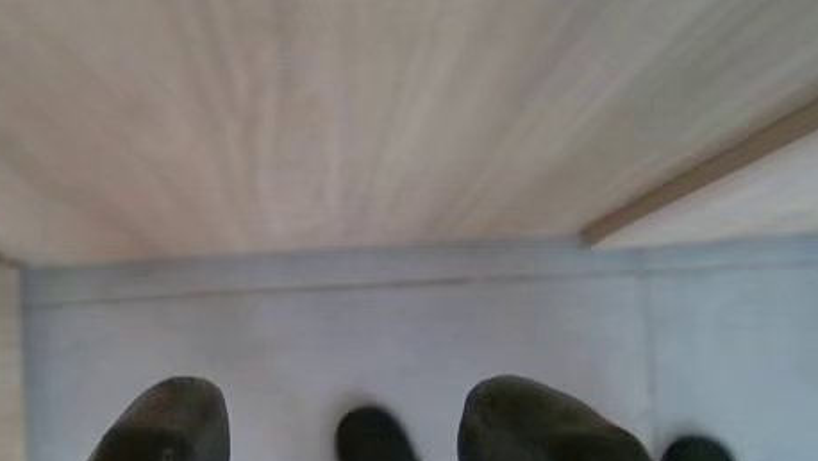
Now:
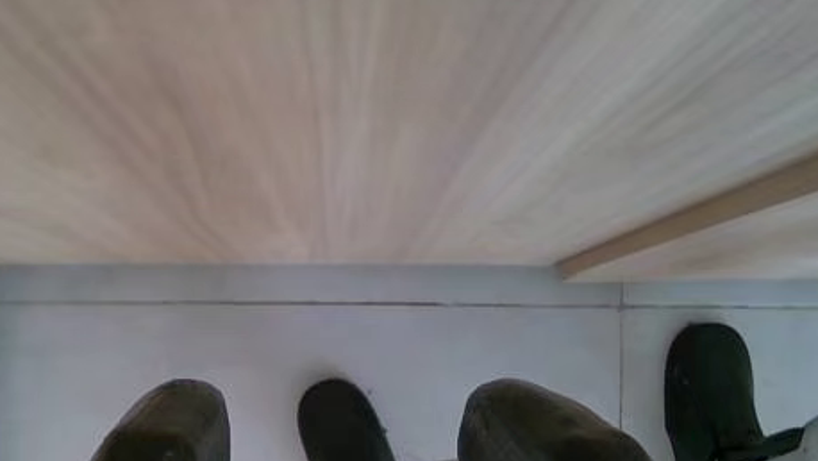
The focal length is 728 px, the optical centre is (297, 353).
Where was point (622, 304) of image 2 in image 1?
[645, 270]
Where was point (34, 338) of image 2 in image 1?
[69, 340]
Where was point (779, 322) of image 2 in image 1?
[795, 279]
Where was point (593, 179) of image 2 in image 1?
[649, 116]
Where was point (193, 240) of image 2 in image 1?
[236, 223]
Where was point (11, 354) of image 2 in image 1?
[47, 357]
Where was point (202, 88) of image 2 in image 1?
[317, 18]
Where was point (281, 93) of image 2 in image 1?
[389, 22]
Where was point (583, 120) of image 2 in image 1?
[662, 40]
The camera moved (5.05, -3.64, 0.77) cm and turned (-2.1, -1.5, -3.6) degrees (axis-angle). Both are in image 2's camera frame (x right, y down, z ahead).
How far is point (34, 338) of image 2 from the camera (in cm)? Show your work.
Same point in image 1: (69, 340)
Lens distortion: small
With the camera's turn undone = (69, 340) rotated by (2.1, 1.5, 3.6) degrees = (91, 300)
Shift in x = 91 − 34 = 57 px
Pixels from centre = 91 − 297 = -206 px
Depth = (focal length × move right − pixels from centre × move ahead) / shift = (728 × 5.05 − (-206) × 0.77) / 57 = (3676.4 − (-158.62)) / 57 = 3835.02 / 57 = 67.3 cm
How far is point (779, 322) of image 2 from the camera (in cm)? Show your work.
Same point in image 1: (795, 279)
Lens distortion: small
With the camera's turn undone = (795, 279) rotated by (2.1, 1.5, 3.6) degrees = (830, 283)
Shift in x = 830 − 779 = 51 px
Pixels from centre = 830 − 297 = 533 px
Depth = (focal length × move right − pixels from centre × move ahead) / shift = (728 × 5.05 − 533 × 0.77) / 51 = (3676.4 − 410.41) / 51 = 3265.99 / 51 = 64.0 cm
